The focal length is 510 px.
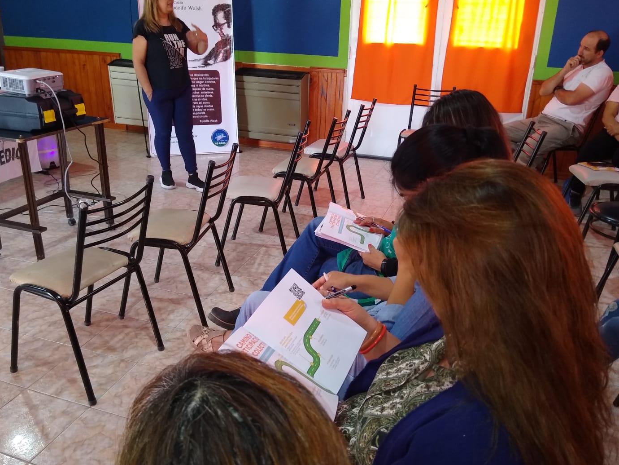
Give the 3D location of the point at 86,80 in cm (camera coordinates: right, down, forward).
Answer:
(-253, -173, 580)

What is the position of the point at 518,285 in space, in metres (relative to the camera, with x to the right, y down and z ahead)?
(0.28, 0.07, 0.70)

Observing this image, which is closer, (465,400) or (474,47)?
(465,400)

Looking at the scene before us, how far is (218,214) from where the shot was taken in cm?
242

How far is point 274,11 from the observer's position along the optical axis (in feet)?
16.4

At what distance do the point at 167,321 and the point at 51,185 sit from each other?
231cm

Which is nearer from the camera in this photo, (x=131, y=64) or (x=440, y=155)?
(x=440, y=155)

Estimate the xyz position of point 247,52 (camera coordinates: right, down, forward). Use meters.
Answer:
(-0.64, -1.85, 5.29)

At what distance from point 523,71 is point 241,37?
2719 mm

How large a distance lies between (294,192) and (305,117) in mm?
1441

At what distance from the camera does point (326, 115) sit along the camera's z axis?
525 centimetres

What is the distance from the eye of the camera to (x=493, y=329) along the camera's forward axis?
71 centimetres

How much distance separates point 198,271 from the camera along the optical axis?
2.81m

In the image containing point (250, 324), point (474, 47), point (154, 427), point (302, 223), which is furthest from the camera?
point (474, 47)

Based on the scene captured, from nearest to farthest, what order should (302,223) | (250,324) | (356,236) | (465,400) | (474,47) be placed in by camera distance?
(465,400) → (250,324) → (356,236) → (302,223) → (474,47)

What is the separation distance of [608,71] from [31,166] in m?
4.57

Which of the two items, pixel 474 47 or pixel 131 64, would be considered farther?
pixel 131 64

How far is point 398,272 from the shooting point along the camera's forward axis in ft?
5.04

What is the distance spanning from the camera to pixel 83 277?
6.04ft

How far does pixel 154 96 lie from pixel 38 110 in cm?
130

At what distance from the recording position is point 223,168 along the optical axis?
475 centimetres

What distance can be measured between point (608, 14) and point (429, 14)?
1.40 meters

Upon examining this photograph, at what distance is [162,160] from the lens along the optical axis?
162 inches
